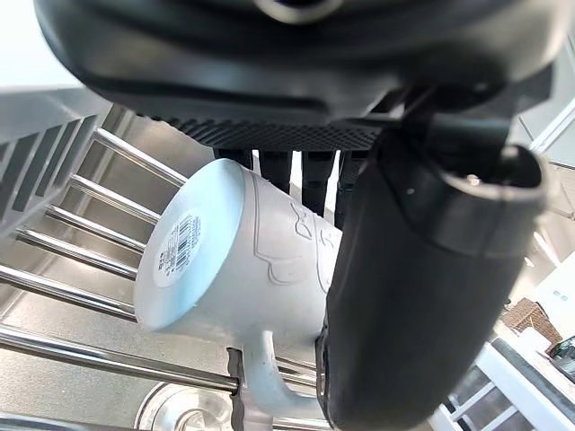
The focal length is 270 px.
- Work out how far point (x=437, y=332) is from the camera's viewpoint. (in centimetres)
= 5.2
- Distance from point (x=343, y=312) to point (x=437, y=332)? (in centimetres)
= 1.9
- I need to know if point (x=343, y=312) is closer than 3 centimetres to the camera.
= no
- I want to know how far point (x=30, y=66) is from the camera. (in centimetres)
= 10.9
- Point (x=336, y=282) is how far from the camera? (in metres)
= 0.063
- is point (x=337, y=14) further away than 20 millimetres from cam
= yes
